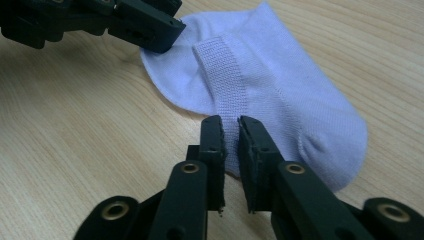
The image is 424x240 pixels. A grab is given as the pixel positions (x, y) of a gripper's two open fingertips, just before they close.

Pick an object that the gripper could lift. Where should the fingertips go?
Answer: [[175, 103], [282, 35]]

